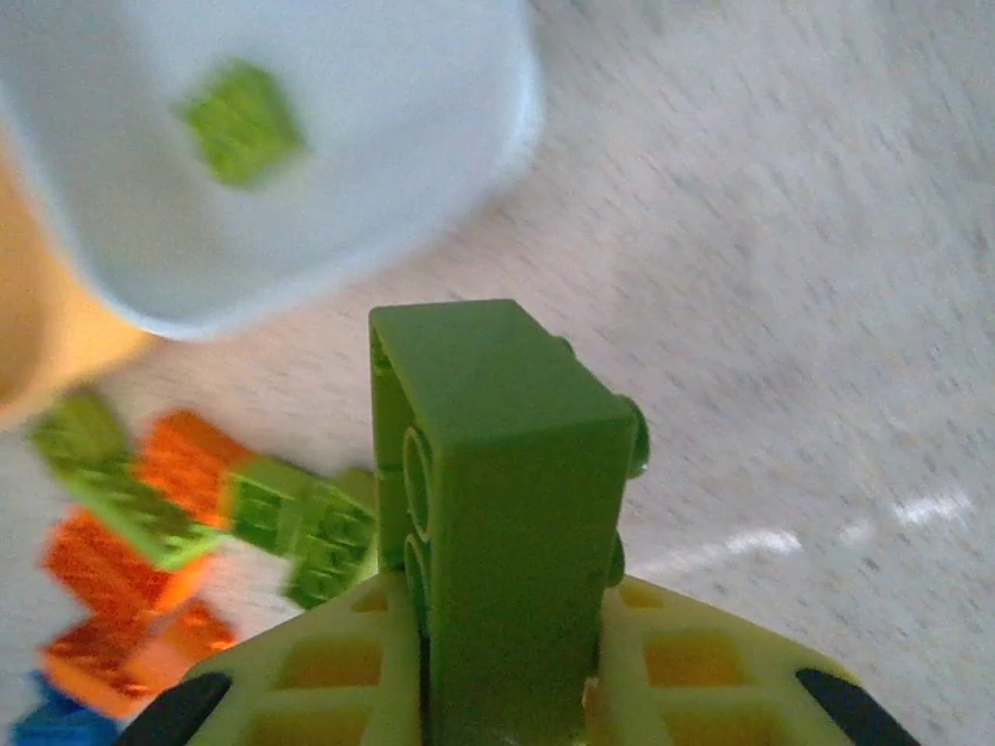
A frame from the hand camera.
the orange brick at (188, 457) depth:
10 inches
